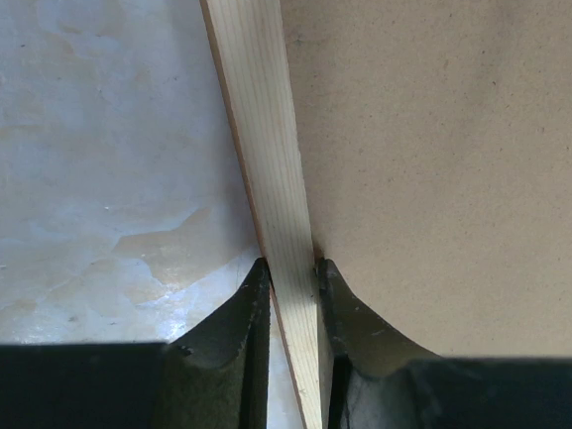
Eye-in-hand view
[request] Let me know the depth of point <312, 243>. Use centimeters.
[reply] 15.7 cm.
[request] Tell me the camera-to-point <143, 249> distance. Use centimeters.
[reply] 14.0 cm.
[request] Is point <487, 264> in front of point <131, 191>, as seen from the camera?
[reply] No.
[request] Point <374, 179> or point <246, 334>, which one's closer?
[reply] Point <246, 334>.
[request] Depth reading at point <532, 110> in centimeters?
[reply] 15.0 cm.
